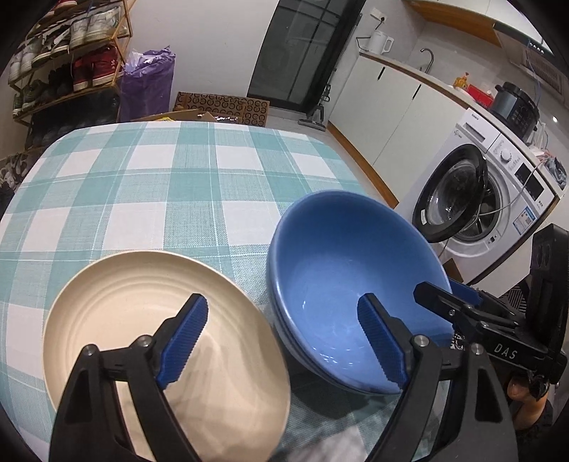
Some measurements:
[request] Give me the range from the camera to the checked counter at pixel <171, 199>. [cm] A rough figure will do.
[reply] 25
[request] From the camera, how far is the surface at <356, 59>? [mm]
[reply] 1370
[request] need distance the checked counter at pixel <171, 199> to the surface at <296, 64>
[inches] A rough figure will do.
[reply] 71
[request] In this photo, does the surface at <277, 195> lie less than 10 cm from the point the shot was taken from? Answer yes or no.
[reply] no
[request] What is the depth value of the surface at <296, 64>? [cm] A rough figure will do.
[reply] 139
